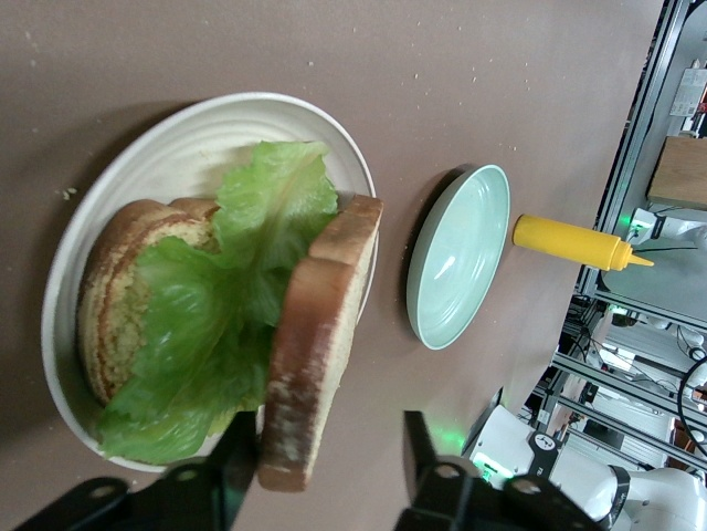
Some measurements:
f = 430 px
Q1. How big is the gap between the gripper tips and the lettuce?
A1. Roughly 7.3 centimetres

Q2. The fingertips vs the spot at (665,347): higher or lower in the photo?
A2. Lower

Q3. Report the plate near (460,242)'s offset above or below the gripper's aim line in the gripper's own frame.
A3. Up 6.5 centimetres

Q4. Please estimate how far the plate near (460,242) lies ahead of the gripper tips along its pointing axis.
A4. Roughly 31.6 centimetres

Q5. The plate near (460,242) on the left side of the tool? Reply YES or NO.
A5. NO

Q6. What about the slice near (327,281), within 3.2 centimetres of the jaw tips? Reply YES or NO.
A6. NO

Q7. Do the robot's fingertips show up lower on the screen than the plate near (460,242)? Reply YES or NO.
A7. YES

